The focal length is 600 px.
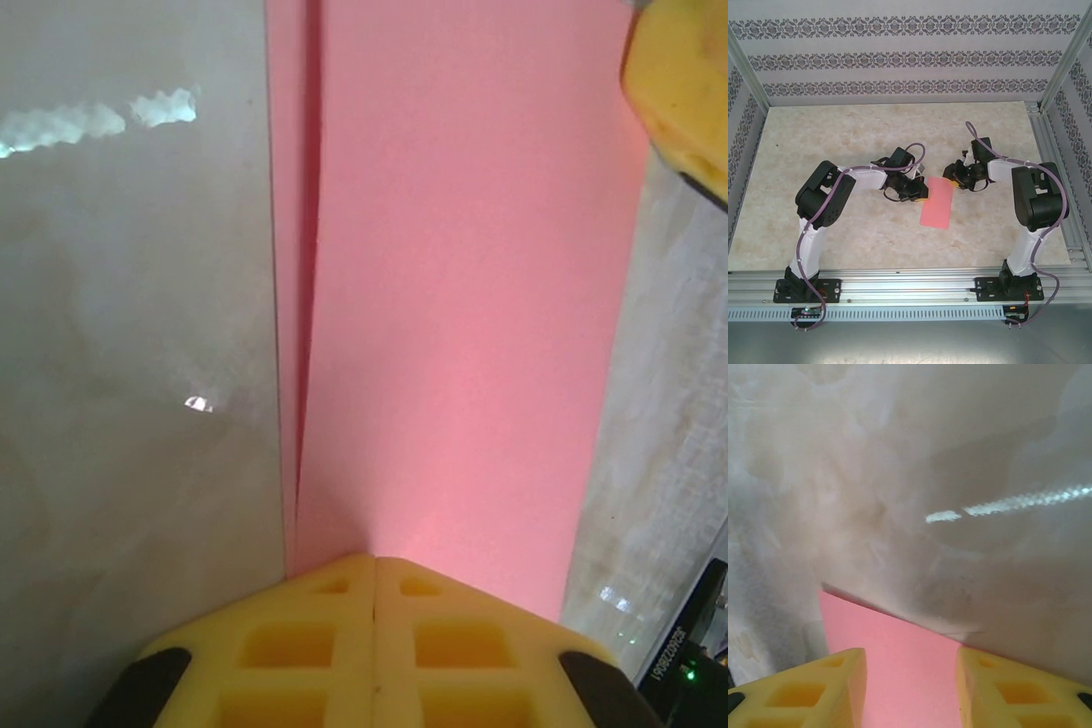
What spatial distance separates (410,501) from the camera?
98mm

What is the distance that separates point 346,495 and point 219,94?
5.4cm

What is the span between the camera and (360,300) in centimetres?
7.6

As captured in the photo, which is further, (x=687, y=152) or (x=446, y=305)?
(x=687, y=152)

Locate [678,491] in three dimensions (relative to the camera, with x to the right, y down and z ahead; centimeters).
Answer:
(13.9, 5.6, 25.9)

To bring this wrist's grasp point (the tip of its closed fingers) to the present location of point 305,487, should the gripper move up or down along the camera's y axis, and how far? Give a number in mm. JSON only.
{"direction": "up", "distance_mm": 19}

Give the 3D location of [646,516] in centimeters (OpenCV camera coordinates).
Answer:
(11.0, 5.9, 22.8)

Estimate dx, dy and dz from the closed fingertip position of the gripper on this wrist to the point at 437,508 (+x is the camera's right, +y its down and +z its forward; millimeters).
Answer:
(11, -9, 13)

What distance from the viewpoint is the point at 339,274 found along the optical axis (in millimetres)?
72

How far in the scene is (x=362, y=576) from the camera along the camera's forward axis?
8.2cm

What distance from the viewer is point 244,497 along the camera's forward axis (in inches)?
2.80

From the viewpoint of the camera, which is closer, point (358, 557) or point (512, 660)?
point (512, 660)

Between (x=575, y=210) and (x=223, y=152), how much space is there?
76 millimetres

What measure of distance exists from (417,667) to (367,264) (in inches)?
1.81

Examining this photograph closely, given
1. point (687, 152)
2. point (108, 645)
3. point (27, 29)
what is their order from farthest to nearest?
point (687, 152)
point (108, 645)
point (27, 29)

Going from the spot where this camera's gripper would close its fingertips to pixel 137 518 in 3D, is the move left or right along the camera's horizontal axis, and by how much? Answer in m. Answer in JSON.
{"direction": "left", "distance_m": 0.025}

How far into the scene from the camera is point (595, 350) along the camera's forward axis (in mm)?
138

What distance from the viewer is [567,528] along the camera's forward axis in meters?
0.162

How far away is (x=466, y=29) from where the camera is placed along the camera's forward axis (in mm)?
75

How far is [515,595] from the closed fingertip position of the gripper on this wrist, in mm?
68

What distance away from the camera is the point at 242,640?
67mm

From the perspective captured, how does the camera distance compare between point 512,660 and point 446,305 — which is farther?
point 446,305

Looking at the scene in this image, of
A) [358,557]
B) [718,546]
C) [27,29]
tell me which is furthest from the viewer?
[718,546]

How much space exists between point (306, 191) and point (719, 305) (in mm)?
202

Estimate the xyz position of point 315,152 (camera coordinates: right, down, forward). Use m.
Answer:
(-0.005, -0.023, 0.064)

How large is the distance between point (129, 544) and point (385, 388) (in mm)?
39

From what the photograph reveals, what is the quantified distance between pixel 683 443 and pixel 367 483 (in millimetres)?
196
